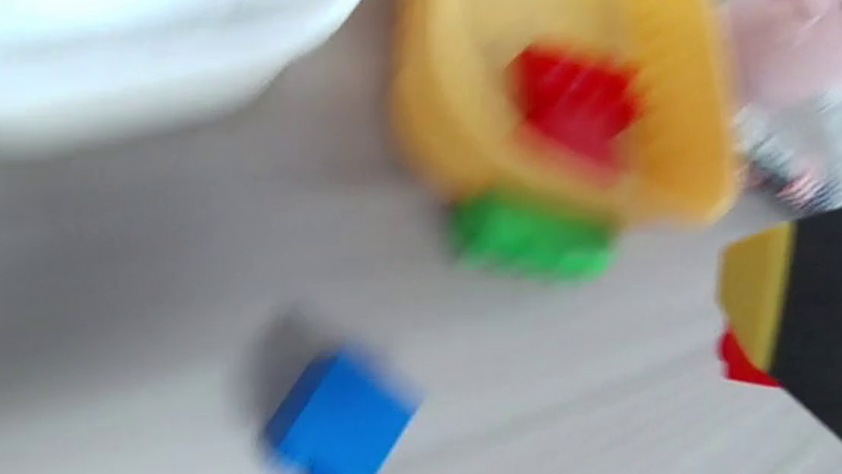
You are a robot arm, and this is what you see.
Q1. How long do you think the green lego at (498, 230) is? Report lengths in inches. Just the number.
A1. 3

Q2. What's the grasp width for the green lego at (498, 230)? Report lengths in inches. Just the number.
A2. 1

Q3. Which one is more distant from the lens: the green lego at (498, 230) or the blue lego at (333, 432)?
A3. green lego

